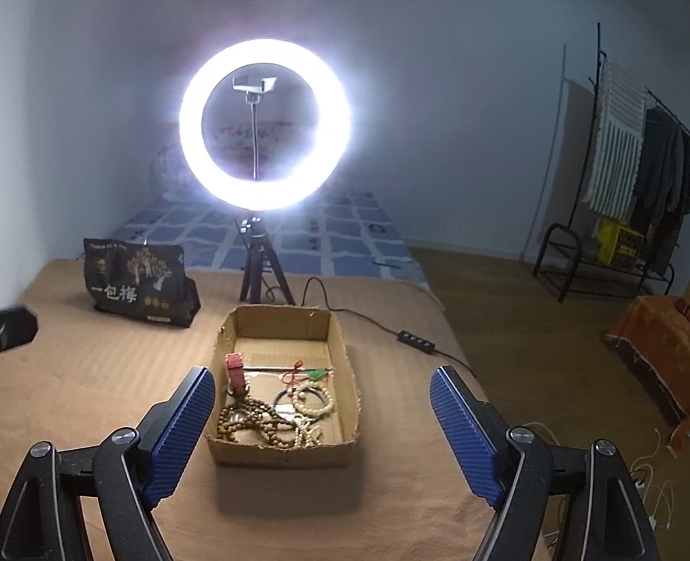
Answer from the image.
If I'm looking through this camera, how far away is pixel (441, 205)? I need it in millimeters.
The depth is 1821 millimeters.

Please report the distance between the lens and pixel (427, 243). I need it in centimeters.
Estimated at 193.6 centimeters.

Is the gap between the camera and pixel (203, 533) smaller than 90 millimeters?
no

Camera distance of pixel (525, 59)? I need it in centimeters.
I'd estimate 136.6 centimeters.

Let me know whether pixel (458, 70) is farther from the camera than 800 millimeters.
yes

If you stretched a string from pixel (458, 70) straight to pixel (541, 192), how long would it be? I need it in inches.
About 37.1 inches apart.

